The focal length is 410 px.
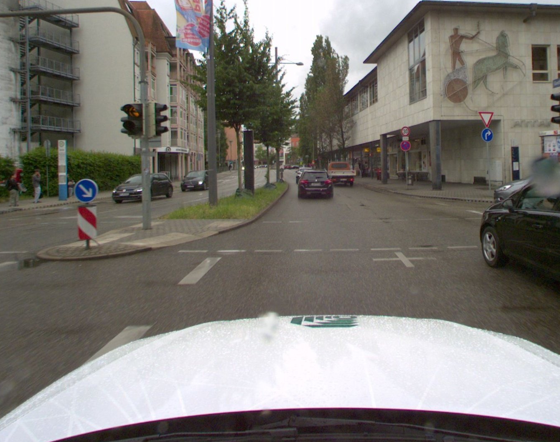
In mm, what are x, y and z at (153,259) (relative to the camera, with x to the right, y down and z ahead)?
(-2115, 615, 7322)

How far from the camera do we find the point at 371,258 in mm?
6759

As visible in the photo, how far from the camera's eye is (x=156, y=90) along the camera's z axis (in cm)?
4959

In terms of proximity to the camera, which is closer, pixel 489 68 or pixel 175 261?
pixel 175 261

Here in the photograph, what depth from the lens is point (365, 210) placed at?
1459 cm

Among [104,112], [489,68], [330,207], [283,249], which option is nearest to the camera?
[283,249]

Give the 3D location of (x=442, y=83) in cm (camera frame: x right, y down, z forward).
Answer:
(890, -735, 2050)

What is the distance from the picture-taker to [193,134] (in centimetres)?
6150

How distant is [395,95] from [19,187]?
22404mm

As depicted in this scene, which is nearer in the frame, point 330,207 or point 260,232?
point 260,232

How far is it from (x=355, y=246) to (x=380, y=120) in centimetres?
2510

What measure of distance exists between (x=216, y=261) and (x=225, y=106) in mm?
10275

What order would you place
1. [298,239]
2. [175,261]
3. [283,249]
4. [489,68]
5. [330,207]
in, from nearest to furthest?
[175,261] < [283,249] < [298,239] < [330,207] < [489,68]

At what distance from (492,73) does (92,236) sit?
2129 centimetres

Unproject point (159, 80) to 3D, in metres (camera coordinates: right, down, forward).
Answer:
(-14.67, -17.09, 49.56)

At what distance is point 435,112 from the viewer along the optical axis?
67.9 feet

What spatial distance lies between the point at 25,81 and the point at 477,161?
49.9m

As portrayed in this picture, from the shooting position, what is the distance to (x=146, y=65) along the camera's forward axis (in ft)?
32.9

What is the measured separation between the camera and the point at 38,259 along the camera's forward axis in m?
7.73

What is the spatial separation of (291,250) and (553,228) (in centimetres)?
443

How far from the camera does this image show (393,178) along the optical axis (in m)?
38.3

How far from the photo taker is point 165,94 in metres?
49.8

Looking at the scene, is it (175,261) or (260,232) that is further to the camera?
(260,232)
